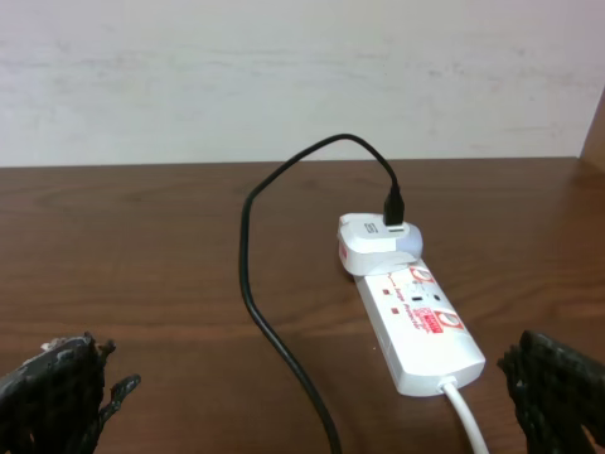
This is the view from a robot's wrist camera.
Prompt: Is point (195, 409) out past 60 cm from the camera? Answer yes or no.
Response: No

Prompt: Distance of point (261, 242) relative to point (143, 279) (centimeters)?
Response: 12.1

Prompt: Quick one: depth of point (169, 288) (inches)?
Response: 14.2

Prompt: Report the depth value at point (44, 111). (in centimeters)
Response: 53.8

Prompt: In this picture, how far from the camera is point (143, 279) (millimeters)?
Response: 369

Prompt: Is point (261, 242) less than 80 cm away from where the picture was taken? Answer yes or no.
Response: Yes

